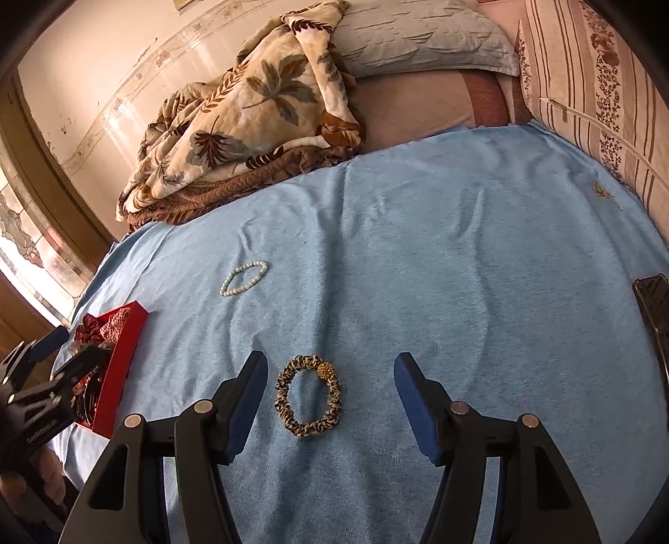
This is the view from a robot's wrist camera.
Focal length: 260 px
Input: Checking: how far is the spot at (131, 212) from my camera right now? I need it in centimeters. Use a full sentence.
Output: Along the camera's viewing axis, the spot at (131, 212) is 65.9 centimeters out.
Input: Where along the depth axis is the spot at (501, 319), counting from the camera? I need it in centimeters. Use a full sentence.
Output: The spot at (501, 319) is at a depth of 16.9 centimeters.
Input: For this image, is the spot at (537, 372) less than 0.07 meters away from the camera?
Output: nope
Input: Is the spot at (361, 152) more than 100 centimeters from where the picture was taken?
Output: nope
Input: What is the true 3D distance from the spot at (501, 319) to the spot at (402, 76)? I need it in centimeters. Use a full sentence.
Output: A straight line from the spot at (501, 319) to the spot at (402, 76) would be 48.3 centimeters long.
